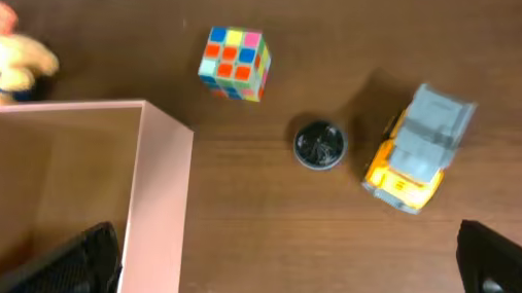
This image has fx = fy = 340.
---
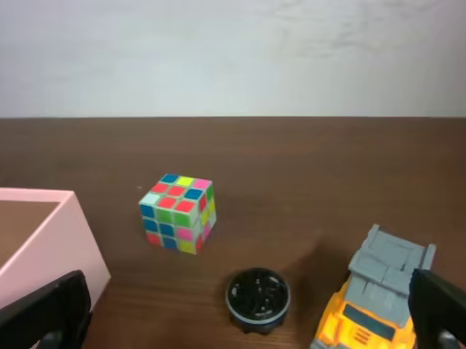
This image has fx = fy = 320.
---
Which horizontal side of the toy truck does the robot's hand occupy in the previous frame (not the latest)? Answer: left
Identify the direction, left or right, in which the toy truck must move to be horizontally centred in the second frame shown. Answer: left
